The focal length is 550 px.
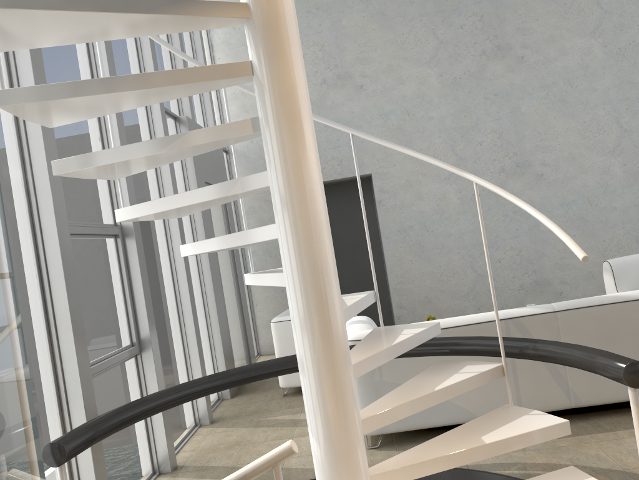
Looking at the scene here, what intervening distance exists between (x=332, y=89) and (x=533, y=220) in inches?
120

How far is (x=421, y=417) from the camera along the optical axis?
336 cm

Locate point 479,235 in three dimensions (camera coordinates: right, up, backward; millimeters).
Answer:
(2026, 51, -7006)

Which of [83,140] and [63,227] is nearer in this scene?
[63,227]

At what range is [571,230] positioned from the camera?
22.7 ft

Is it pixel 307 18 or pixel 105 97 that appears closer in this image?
pixel 105 97

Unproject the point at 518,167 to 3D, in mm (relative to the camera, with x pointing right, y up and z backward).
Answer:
(2511, 916, -6970)

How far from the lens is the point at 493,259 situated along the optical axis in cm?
699

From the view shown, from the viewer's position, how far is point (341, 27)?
281 inches

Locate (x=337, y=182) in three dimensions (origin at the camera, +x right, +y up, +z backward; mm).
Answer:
(240, 780, -7483)

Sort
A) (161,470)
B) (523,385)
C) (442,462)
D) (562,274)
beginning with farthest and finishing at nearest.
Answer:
(562,274)
(161,470)
(523,385)
(442,462)

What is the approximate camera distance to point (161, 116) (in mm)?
4504

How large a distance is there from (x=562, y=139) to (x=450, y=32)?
194 cm

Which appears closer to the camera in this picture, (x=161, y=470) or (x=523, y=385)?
(x=523, y=385)

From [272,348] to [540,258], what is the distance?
3.59 meters

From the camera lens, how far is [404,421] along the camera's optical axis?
3.36 metres

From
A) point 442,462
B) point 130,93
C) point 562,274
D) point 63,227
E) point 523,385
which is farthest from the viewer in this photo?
point 562,274

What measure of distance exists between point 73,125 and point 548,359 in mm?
2835

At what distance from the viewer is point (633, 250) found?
6.87m

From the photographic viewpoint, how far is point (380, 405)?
2.27 meters

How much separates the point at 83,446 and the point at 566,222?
6288 mm

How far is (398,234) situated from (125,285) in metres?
4.21

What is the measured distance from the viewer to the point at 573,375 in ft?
10.8
